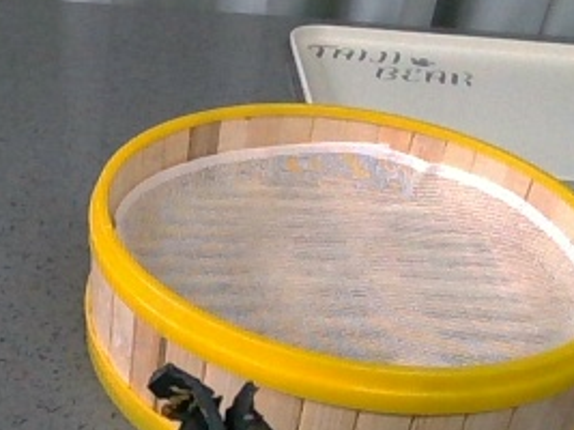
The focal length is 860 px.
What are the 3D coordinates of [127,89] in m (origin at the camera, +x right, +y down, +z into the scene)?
(-0.118, -0.093, 0.631)

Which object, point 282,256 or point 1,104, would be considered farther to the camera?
point 1,104

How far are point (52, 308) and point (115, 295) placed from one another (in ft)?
0.263

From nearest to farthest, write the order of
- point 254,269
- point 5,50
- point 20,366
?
point 20,366
point 254,269
point 5,50

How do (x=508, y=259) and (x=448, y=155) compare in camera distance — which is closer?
(x=508, y=259)

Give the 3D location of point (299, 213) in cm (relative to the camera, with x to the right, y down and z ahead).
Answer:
(0.5, 0.0, 43.8)

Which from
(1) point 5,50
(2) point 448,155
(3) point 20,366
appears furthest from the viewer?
(1) point 5,50

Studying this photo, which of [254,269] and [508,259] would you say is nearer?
[254,269]

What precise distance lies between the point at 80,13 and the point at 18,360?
0.489 meters

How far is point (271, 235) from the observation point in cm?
41.6

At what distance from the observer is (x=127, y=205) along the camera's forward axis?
1.278 ft

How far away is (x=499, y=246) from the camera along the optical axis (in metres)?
0.431

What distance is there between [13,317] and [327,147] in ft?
0.628

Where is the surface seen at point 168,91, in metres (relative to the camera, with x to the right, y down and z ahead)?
(-0.088, -0.092, 0.637)

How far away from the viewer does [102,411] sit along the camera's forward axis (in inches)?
13.03

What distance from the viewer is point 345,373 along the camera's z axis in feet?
0.912

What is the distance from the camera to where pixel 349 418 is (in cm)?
28.5

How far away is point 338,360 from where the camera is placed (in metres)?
0.280

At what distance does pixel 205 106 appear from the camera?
618mm

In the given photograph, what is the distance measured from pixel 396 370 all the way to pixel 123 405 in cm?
11.2

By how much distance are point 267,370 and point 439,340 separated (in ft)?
0.355

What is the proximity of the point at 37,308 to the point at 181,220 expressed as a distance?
80mm

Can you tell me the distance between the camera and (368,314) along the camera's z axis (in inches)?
14.66
